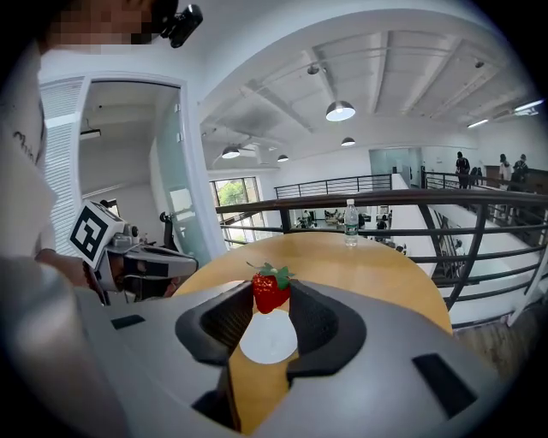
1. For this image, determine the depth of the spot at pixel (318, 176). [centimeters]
Maybe 665.0 cm.
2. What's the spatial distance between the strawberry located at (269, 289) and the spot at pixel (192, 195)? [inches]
The distance is about 52.0 in.
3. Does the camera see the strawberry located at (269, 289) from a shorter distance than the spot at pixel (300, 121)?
yep
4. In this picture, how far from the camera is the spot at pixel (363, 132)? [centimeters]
462.5 cm.
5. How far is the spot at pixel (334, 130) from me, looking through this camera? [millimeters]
Maybe 5248 mm.
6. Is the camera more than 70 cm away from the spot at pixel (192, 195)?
yep
